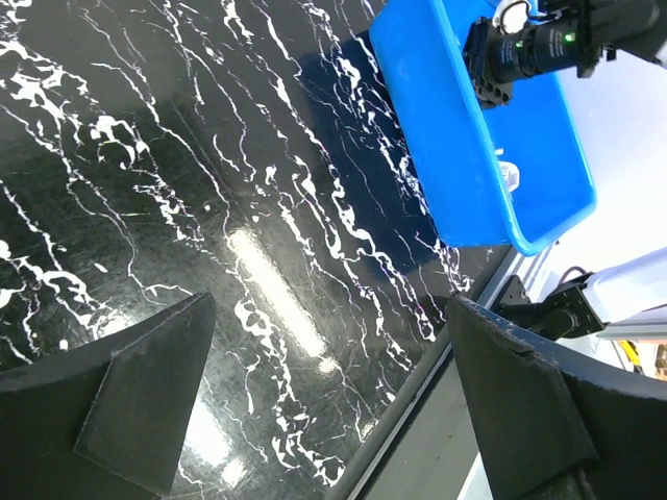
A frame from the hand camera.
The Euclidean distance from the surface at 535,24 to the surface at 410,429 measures 0.506 m.
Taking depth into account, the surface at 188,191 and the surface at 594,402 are 0.350 m apart.
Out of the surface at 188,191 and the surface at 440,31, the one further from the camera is the surface at 440,31.
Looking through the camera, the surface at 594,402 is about 0.065 m away.
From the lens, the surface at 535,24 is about 0.485 m away.
